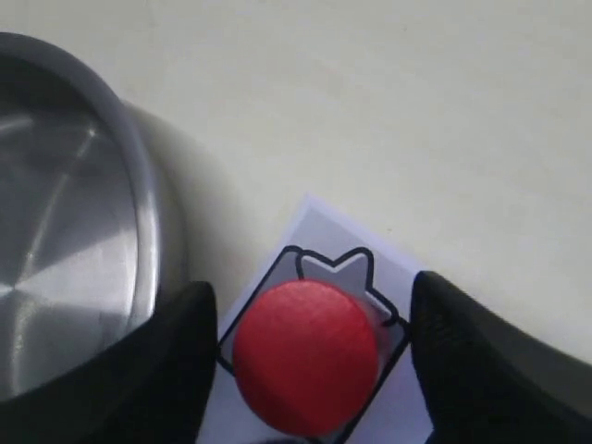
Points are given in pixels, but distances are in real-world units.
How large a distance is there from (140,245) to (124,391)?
7.0 cm

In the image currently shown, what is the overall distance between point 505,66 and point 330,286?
11.2cm

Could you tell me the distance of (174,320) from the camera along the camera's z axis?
0.300 ft

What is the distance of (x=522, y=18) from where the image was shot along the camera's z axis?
16.8 centimetres

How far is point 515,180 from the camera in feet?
0.51

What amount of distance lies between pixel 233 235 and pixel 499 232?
0.307ft

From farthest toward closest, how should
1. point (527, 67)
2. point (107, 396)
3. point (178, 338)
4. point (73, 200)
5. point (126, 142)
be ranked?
1. point (73, 200)
2. point (527, 67)
3. point (126, 142)
4. point (178, 338)
5. point (107, 396)

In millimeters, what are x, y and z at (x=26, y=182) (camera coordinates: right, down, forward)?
(-115, -9, 197)

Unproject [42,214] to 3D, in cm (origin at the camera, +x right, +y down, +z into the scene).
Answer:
(-10.6, 0.4, 19.2)

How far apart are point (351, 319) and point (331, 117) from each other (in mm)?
94

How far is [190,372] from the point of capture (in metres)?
0.09

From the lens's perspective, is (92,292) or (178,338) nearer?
(178,338)

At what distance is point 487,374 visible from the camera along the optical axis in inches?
2.87

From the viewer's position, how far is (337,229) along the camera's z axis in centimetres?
16.4

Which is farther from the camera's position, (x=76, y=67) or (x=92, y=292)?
(x=92, y=292)

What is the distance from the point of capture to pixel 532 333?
142mm

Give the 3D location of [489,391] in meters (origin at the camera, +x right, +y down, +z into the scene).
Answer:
(0.030, 0.029, 0.072)

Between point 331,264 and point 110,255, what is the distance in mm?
88

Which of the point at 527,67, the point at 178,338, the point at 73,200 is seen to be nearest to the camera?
the point at 178,338

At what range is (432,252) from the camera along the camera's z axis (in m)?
0.15

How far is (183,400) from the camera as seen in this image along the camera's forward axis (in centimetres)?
8.8

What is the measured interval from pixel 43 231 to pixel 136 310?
0.292 ft
